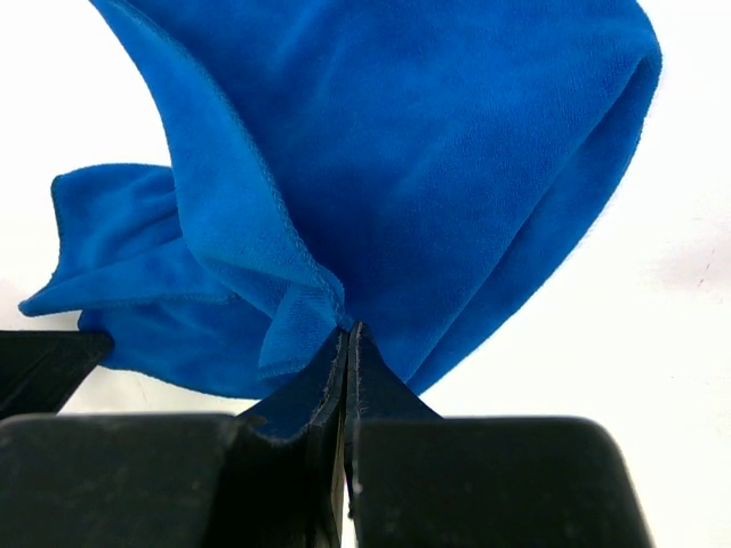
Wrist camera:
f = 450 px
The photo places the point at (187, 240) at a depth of 211 mm.
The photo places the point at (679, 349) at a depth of 217 mm.
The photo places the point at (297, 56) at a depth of 224 mm.
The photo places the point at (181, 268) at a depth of 248 mm.
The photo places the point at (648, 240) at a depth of 212 mm.
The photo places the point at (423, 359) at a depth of 227 mm.
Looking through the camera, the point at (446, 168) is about 205 mm away.
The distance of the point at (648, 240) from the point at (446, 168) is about 103 mm.
